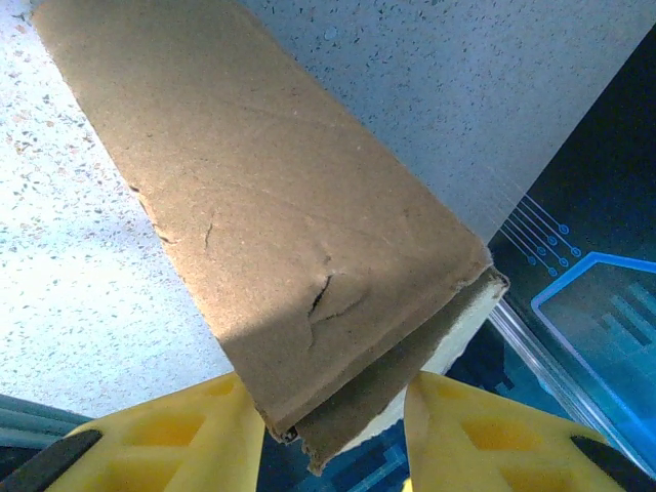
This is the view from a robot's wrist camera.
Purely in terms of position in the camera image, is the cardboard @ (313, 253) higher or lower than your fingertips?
Higher
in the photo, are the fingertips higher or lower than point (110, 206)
Lower
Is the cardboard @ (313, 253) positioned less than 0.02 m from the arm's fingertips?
No
